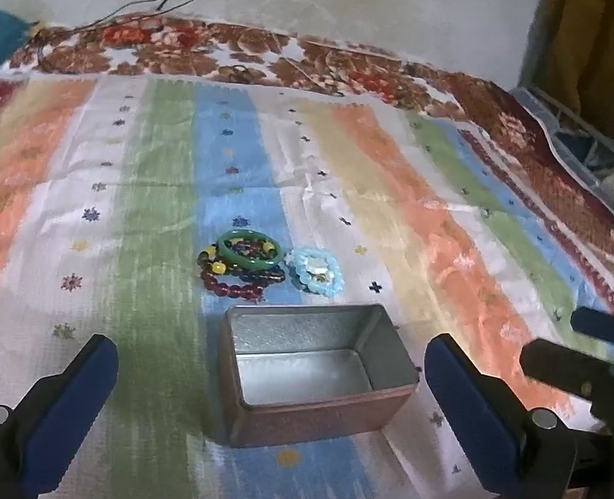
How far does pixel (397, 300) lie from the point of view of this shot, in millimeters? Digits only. 433
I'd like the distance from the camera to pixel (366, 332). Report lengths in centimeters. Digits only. 35.0
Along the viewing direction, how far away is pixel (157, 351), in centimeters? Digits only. 30.2
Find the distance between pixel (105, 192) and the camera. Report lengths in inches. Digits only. 17.2
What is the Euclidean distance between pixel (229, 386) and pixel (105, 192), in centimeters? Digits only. 32.3
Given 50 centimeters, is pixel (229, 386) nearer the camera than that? Yep.
